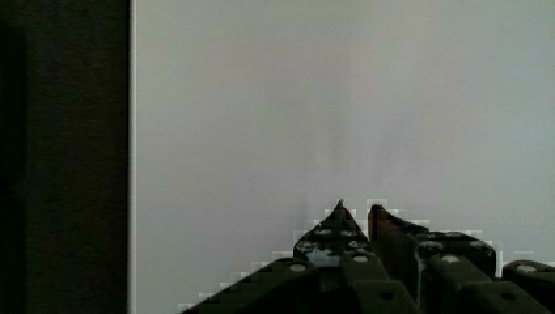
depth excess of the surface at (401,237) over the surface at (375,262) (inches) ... 0.9
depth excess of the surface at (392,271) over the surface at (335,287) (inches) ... 1.3
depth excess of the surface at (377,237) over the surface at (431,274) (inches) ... 2.0
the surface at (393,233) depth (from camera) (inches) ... 5.6
